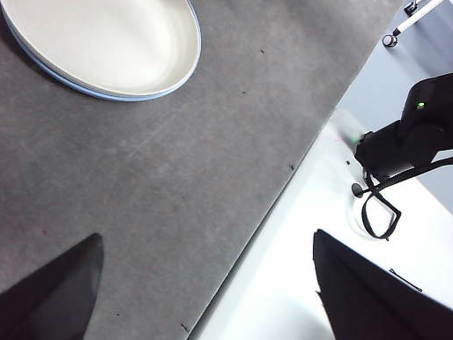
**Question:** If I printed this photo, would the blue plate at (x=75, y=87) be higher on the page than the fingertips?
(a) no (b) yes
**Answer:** (b) yes

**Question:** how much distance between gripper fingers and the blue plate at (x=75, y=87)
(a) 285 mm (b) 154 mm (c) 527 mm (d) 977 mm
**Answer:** (a) 285 mm

